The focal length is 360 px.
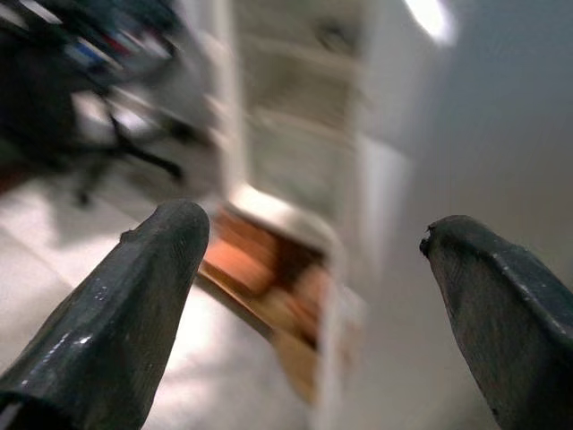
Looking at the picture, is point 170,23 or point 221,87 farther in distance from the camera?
point 170,23

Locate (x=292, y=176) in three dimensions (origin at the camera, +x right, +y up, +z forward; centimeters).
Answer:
(1.4, 8.1, 86.5)

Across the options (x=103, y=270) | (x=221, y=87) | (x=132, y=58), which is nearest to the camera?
(x=103, y=270)

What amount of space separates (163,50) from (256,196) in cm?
54.8

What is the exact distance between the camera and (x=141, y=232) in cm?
7.8

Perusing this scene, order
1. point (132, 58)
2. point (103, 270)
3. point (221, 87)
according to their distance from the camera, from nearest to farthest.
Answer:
1. point (103, 270)
2. point (221, 87)
3. point (132, 58)

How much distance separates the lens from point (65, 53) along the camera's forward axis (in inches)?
36.99

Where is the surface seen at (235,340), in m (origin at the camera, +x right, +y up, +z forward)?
(-0.124, -0.315, 0.877)

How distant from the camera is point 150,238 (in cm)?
7.4

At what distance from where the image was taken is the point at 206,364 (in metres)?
0.847

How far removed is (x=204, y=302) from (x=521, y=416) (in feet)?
3.069

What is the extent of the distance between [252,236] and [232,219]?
7.0 centimetres

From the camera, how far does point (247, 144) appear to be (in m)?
0.870

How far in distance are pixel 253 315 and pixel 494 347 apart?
0.890m

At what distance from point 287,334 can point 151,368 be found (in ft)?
2.681

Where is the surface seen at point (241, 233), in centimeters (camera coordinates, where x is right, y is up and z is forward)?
(-12.0, -6.1, 96.8)

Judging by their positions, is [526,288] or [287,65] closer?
[526,288]

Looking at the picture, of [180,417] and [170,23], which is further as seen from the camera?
[170,23]

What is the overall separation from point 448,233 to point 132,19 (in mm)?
1198

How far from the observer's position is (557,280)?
0.067 meters

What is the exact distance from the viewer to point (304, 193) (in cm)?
87.5

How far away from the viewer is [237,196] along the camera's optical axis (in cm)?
91.3

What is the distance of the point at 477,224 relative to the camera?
8.8cm
